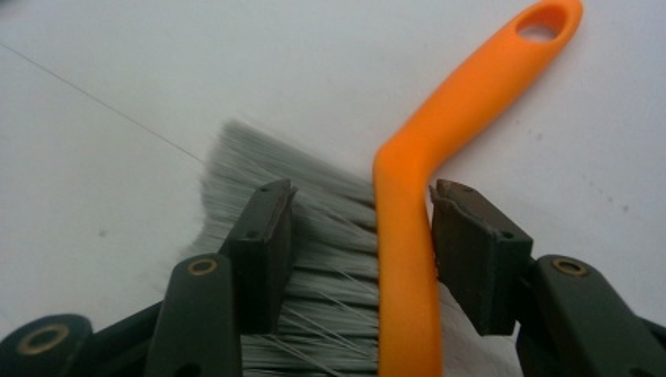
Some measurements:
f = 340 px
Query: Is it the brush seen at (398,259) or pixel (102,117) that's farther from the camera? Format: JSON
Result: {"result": "pixel (102,117)"}
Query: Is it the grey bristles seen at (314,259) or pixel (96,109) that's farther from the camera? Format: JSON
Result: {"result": "pixel (96,109)"}
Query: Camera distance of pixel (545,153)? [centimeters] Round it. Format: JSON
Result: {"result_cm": 13}
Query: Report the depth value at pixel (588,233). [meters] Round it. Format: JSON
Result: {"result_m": 0.11}
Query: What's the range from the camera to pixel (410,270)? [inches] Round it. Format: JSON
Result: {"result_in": 4}
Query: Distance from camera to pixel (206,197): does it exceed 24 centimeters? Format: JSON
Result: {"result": false}
